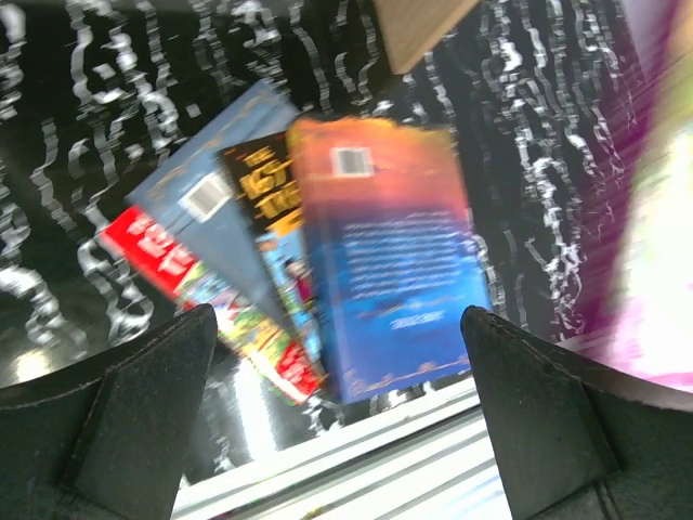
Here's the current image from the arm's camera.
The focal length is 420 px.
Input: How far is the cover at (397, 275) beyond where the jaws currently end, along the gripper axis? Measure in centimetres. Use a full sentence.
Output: To be level with the cover at (397, 275), the gripper must still advance 11.9 cm.
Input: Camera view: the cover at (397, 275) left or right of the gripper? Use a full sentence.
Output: To bring the tool in line with the cover at (397, 275), nudge it right.
